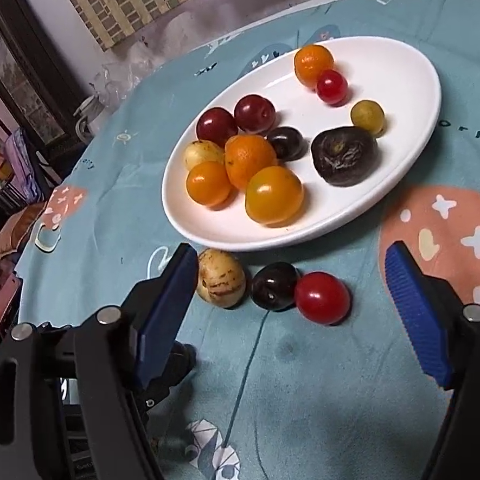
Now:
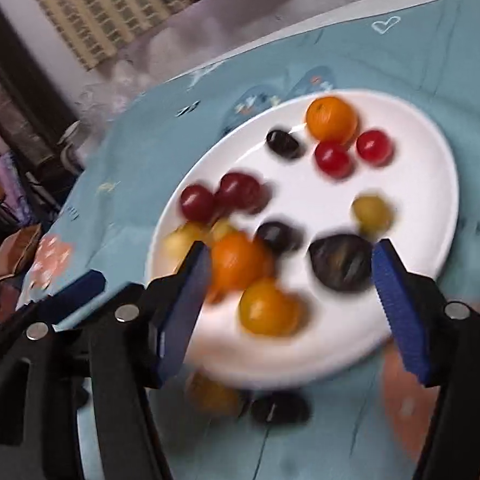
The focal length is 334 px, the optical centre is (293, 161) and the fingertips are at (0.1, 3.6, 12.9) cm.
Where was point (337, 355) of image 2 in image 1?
[336, 215]
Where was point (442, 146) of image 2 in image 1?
[429, 70]
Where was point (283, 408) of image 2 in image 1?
[283, 288]
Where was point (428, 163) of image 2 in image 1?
[418, 83]
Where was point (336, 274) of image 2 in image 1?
[336, 158]
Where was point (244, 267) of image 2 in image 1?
[254, 158]
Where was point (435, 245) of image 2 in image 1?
[422, 129]
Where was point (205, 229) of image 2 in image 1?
[220, 146]
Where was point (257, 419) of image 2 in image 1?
[257, 302]
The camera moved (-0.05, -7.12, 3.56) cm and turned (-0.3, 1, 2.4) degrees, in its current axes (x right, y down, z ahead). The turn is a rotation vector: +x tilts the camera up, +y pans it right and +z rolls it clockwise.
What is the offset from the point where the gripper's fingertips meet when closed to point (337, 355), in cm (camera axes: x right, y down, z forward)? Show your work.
Same point in image 1: (336, 215)
Lens distortion: too large to triangulate
Estimated depth ≈ 14.7 cm
Right of the camera ≈ 2.2 cm
Down from the camera ≈ 9.8 cm
Offset = (right, down, depth) - fingertips = (2.2, 9.8, 14.7) - (0.1, 3.6, 12.9) = (2.1, 6.2, 1.8) cm
Is that point where the fingertips would close? no
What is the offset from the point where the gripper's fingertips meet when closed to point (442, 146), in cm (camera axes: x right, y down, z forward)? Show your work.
Same point in image 1: (429, 70)
Lens distortion: too large to triangulate
Estimated depth ≈ 20.4 cm
Right of the camera ≈ 9.8 cm
Down from the camera ≈ -1.0 cm
Offset = (right, down, depth) - fingertips = (9.8, -1.0, 20.4) - (0.1, 3.6, 12.9) = (9.7, -4.6, 7.5) cm
Is that point where the fingertips would close? no
